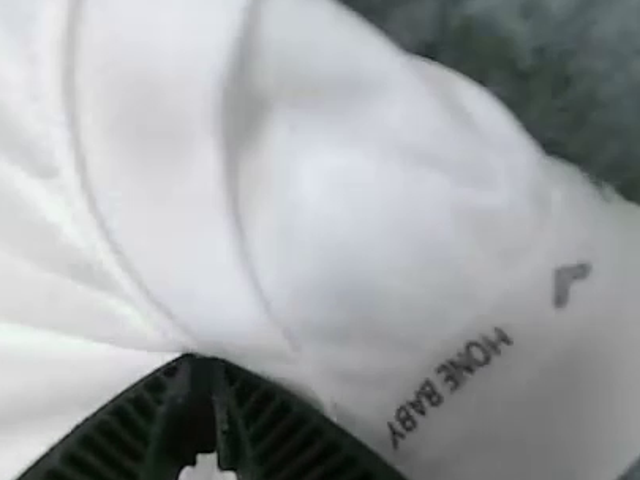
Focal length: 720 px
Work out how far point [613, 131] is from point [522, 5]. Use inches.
0.8 inches.
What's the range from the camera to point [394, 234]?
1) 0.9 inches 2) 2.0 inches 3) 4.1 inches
3
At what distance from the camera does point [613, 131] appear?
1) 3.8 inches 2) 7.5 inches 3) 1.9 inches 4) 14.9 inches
1
